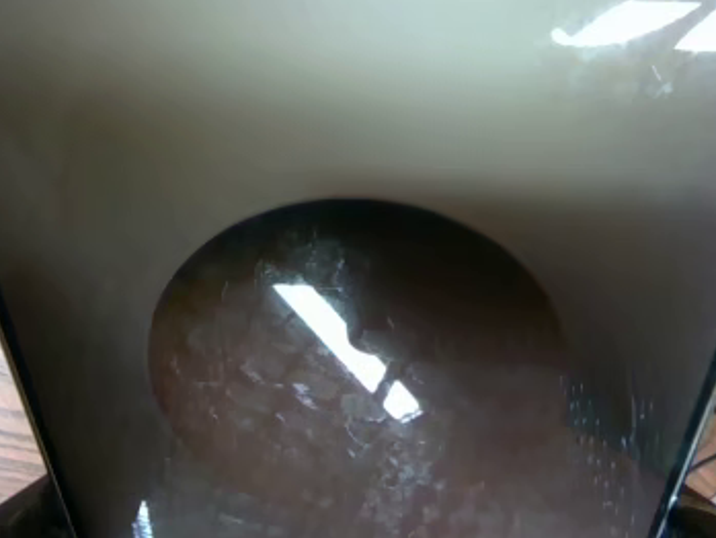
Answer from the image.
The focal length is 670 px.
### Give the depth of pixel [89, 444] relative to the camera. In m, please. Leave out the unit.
0.078

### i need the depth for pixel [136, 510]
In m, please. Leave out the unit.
0.083

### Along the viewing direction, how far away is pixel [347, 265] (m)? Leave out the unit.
0.066

